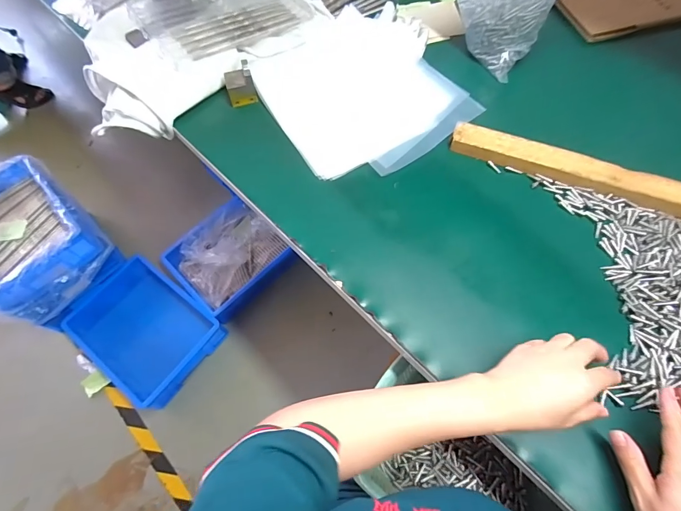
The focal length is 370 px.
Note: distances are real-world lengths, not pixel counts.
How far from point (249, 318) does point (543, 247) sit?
89.2cm

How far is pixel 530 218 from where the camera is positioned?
489 mm

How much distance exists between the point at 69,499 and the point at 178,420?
12.22 inches

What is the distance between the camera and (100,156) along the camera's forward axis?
5.430 ft

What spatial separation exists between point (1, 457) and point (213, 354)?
27.78 inches

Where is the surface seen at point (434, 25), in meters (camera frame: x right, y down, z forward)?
(0.167, -0.409, 0.655)

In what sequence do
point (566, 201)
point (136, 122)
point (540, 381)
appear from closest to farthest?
point (540, 381) → point (566, 201) → point (136, 122)

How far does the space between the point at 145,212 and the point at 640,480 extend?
1845 millimetres

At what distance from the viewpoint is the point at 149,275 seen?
1.231 m

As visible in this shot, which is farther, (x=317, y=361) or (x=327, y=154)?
(x=317, y=361)

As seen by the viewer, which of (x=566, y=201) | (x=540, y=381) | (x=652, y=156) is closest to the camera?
(x=540, y=381)

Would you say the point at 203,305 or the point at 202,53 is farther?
the point at 203,305

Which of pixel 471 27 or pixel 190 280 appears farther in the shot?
pixel 190 280

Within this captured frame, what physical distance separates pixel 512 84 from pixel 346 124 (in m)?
0.354

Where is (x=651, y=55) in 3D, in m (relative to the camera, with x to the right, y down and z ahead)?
(0.500, -0.320, 0.593)

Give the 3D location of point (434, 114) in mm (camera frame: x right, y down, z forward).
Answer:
(144, -217, 567)

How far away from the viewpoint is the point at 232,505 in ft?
0.775

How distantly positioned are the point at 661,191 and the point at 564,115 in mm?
263

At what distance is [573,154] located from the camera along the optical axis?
514mm

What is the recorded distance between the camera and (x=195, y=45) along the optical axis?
59.6 cm

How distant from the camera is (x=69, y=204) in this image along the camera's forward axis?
106.9 cm

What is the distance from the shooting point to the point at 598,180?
484 millimetres

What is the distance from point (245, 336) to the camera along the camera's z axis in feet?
3.815
